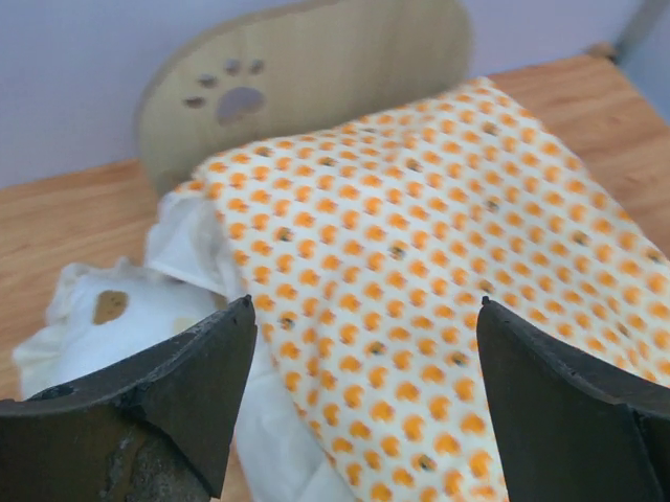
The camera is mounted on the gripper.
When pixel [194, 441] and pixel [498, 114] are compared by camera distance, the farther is pixel [498, 114].
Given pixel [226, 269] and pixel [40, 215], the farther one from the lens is pixel [40, 215].
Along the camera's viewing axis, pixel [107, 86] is 21 inches out.
